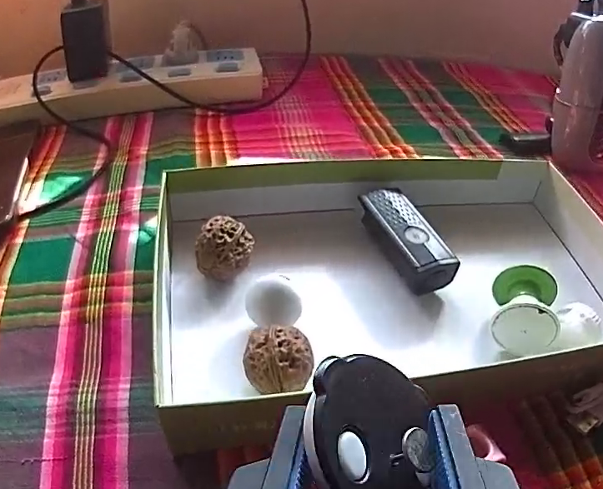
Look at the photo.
Give me the depth of the white button at x=352, y=456.
A. 24 millimetres B. 48 millimetres C. 12 millimetres D. 97 millimetres
D
Range to the spot at x=486, y=484?
A. 40 millimetres B. 80 millimetres C. 57 millimetres D. 113 millimetres
B
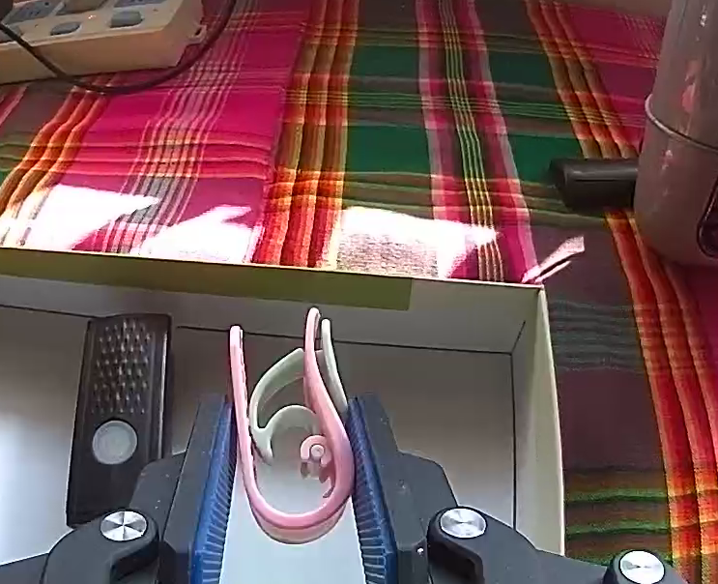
Give me the depth of the black remote at x=120, y=410.
A. 227 millimetres B. 150 millimetres
B
Range to the pink clip at x=338, y=476?
A. 107 millimetres B. 55 millimetres
A
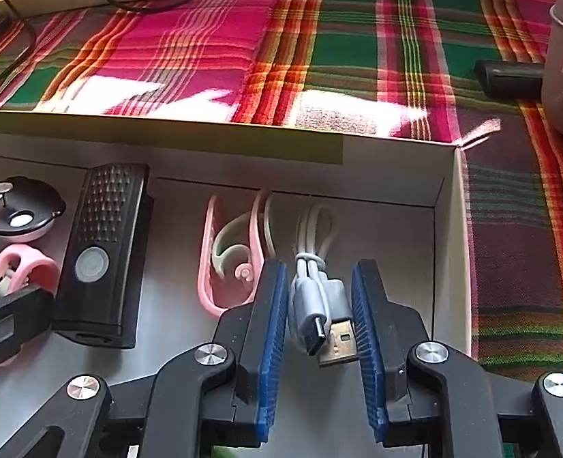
Give me the depth of the spot at x=190, y=166.
A. 83 millimetres B. 158 millimetres C. 44 millimetres D. 300 millimetres
B
Range to the spot at x=403, y=23?
A. 936 millimetres B. 229 millimetres C. 463 millimetres D. 113 millimetres
B
